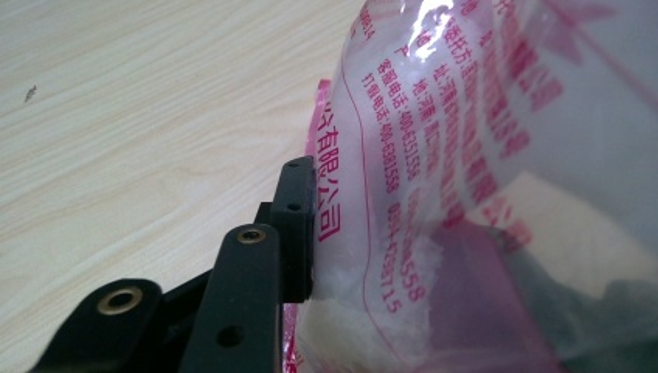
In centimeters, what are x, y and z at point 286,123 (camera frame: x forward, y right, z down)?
(18.1, -2.3, -3.4)

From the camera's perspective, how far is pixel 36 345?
13.5 centimetres

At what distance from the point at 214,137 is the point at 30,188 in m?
0.103

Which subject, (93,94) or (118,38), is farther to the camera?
(118,38)

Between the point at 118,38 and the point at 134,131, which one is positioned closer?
the point at 134,131

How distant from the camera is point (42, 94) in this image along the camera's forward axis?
0.225m

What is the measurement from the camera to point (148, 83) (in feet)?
0.707

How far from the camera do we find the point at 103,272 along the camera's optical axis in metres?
0.148

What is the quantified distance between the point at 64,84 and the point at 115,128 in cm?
7.2

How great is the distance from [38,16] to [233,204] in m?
0.282

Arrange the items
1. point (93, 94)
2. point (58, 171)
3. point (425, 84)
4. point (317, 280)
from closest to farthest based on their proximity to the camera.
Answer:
point (317, 280) < point (425, 84) < point (58, 171) < point (93, 94)

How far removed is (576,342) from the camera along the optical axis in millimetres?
91

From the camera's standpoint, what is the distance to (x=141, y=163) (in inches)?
7.05

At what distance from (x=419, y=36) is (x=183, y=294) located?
9.7 centimetres

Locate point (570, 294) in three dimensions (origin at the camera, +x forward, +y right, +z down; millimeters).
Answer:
(100, 72, 32)

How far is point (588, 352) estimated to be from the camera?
0.090 meters

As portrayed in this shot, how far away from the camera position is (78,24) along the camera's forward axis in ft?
0.881
